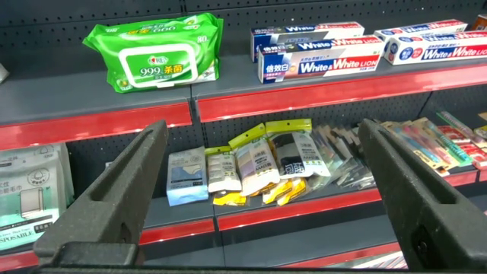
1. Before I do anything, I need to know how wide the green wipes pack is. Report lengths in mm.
About 107 mm
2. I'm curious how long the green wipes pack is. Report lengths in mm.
About 180 mm
